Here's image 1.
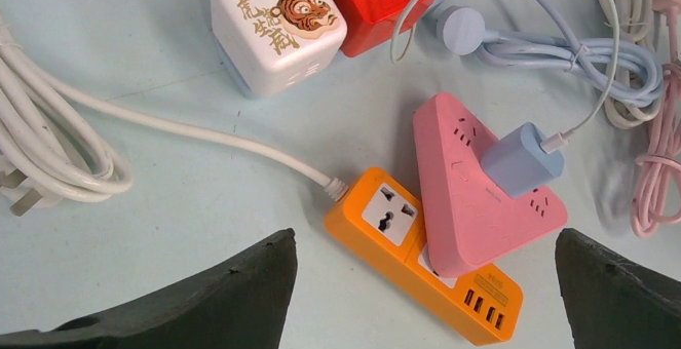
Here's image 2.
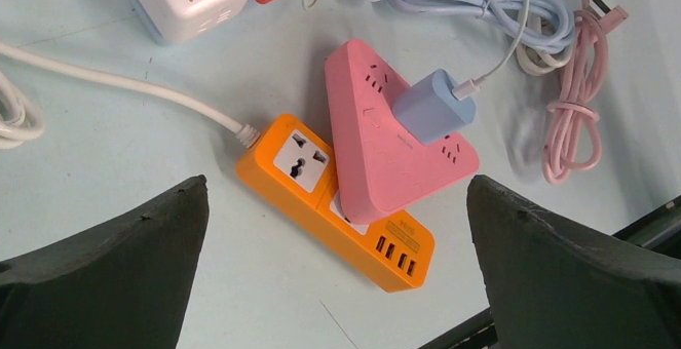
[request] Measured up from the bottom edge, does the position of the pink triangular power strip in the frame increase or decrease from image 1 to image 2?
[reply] Increase.
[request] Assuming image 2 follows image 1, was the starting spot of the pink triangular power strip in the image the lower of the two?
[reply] Yes.
